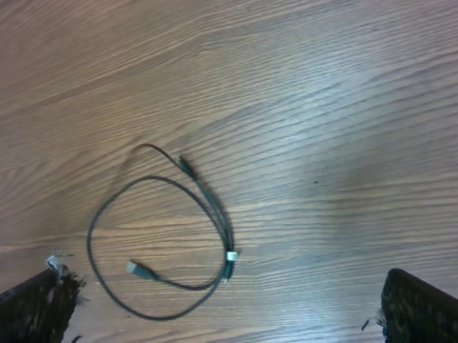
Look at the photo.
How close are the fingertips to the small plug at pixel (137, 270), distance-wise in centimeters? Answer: About 39.0 centimeters.
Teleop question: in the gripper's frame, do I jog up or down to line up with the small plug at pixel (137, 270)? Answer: Down.
